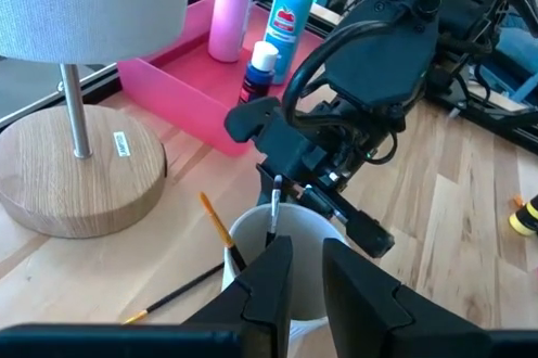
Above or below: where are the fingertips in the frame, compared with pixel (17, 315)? The fingertips appear above pixel (17, 315) in the frame.
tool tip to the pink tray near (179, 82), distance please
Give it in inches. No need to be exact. About 12 inches from the pink tray near (179, 82).
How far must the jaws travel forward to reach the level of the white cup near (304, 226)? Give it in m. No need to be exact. 0.13 meters ahead.
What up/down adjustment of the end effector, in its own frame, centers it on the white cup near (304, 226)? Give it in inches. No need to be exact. Shift 2 inches down.
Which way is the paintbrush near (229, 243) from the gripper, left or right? Confirmed: left.
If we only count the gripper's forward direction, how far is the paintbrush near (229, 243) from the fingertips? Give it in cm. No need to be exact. 8 centimeters ahead.
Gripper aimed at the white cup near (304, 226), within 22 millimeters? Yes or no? no
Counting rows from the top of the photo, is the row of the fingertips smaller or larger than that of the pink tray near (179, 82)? The row number is larger for the fingertips.
